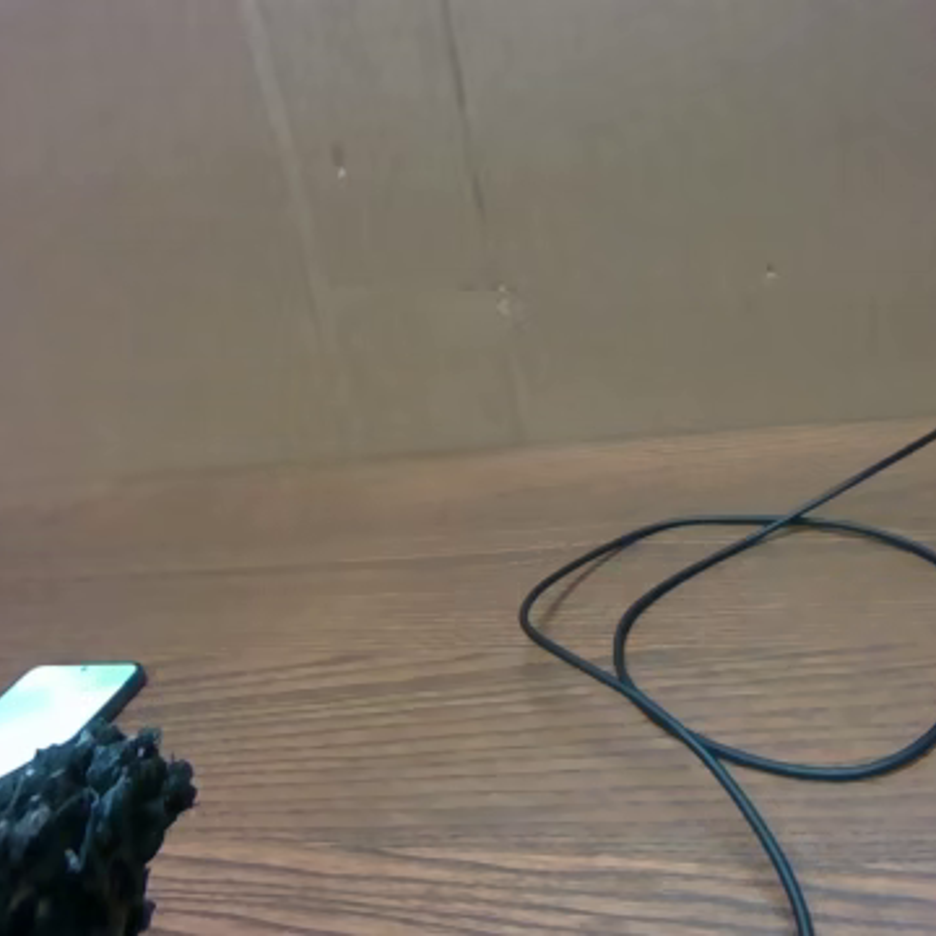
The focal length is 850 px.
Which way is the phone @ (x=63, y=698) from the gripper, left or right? I'm going with left.
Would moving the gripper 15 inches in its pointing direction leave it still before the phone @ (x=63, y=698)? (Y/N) N
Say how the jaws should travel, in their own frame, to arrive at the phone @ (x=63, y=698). The gripper should go 10.5 inches to the left, 8.7 inches down and 10.8 inches forward.
